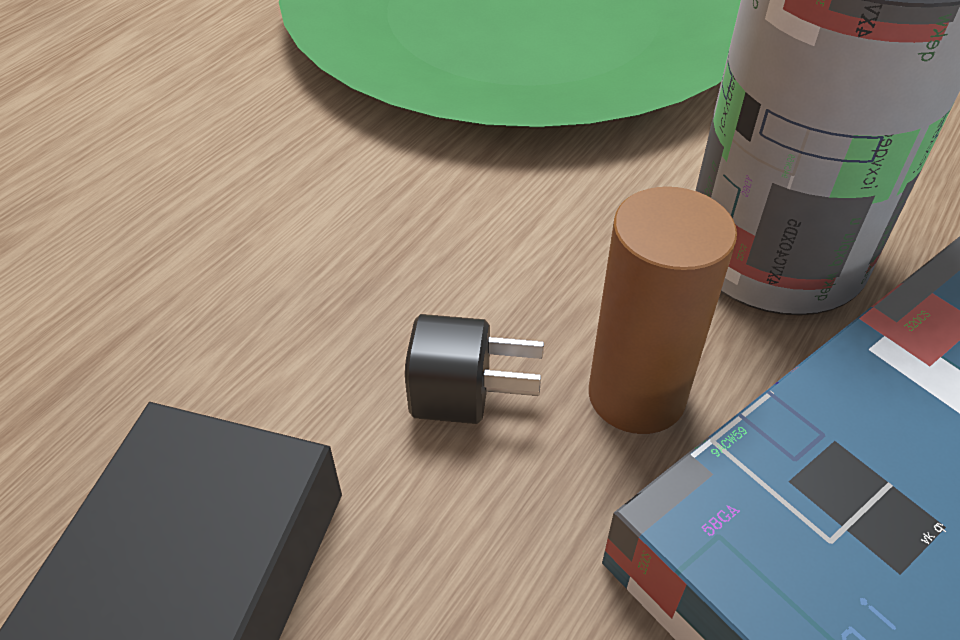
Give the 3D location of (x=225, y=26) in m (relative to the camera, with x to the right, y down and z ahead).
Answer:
(-0.125, -0.145, 0.426)

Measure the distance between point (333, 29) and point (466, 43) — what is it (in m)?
0.06

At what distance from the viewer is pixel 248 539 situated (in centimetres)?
21.4

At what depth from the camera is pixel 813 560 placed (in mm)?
208

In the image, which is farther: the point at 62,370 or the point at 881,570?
the point at 62,370

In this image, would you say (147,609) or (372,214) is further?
(372,214)

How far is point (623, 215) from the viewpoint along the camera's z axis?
225 millimetres

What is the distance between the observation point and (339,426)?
27.0cm

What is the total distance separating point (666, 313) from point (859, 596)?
0.265 feet

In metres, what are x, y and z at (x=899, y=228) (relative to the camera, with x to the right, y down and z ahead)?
(0.160, -0.035, 0.329)

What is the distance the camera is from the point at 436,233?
328mm

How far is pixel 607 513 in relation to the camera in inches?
9.85

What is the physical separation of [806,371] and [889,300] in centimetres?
4.2

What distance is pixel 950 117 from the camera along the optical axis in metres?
0.38

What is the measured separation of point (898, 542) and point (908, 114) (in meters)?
0.11

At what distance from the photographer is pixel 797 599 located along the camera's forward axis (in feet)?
0.66

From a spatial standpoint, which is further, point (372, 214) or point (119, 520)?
point (372, 214)
